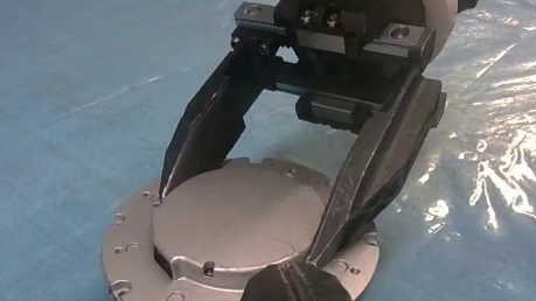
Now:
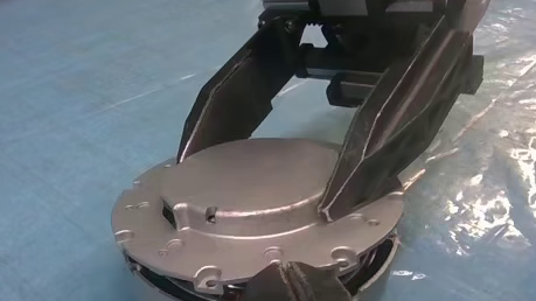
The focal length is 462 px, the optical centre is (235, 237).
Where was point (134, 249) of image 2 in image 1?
moved
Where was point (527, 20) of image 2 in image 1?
[489, 23]
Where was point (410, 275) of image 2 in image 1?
hidden
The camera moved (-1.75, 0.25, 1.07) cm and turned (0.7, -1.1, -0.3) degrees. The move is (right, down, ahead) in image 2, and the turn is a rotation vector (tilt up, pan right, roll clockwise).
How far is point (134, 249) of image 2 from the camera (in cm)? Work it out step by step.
Same point in image 1: it moved, so can't triangulate
Estimated depth ~ 12.3 cm
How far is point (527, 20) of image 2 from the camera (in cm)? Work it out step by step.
Same point in image 1: (489, 23)
Lens distortion: too large to triangulate
Estimated depth ~ 39.6 cm
